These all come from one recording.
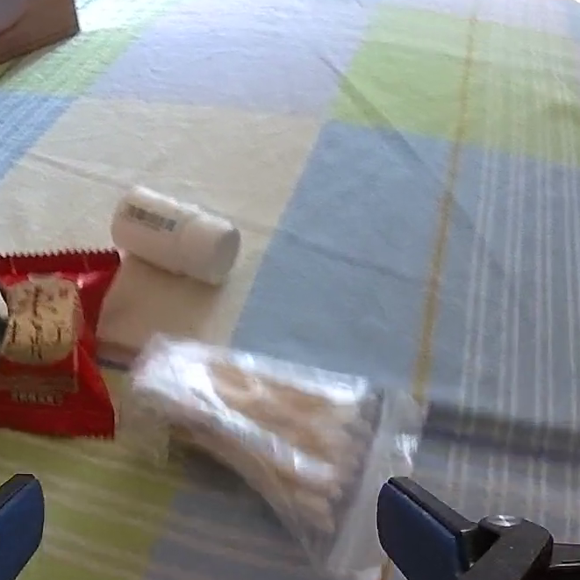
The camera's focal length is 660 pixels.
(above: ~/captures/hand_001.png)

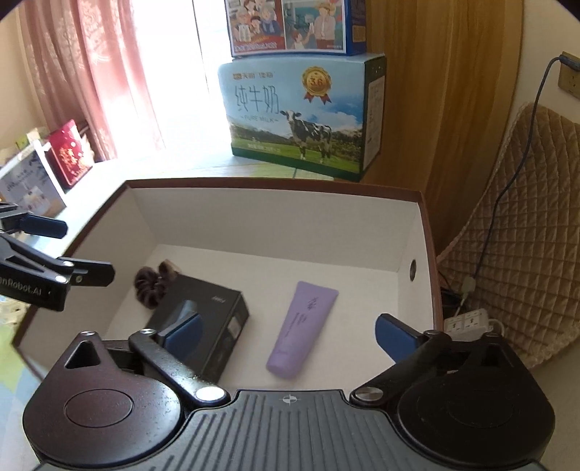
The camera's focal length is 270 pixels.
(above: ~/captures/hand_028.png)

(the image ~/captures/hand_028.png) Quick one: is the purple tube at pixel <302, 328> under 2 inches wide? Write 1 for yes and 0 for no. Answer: 1
